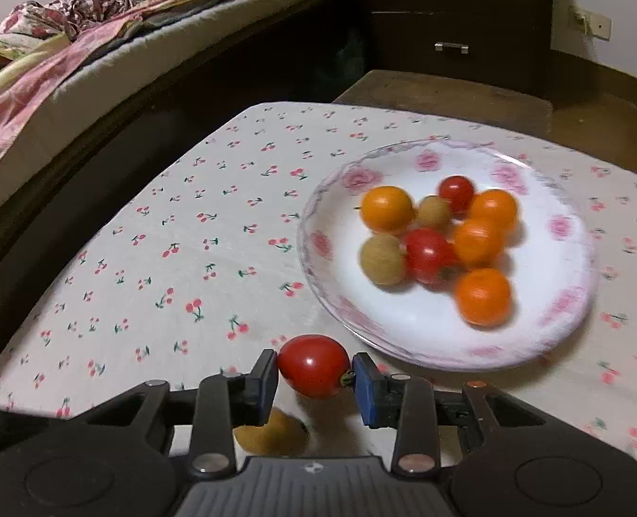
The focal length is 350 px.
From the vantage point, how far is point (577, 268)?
167mm

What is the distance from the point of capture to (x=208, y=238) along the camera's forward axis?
0.28m

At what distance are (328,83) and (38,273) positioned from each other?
78.5cm

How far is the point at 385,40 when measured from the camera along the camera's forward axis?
867mm

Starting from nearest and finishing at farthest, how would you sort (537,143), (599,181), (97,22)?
(599,181), (537,143), (97,22)

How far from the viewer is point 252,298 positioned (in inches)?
9.04

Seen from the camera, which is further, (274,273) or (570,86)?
(570,86)

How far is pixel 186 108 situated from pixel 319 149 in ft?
0.80

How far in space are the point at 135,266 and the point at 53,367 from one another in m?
0.12

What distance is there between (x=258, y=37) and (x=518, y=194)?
545mm

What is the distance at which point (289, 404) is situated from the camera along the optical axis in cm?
18.0

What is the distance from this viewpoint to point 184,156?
38.0 centimetres

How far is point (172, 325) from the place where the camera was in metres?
0.23

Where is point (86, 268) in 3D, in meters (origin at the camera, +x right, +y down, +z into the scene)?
(-0.222, 0.006, 0.281)

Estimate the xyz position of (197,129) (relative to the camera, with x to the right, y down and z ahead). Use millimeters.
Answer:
(-179, -195, 476)

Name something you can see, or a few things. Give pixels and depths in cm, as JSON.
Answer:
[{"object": "flowered plate", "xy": [564, 308], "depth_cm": 15.5}, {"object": "loose red tomato", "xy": [313, 365], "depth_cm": 13.2}]

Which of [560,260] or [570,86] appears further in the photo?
[570,86]

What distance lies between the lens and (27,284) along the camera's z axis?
0.27 m
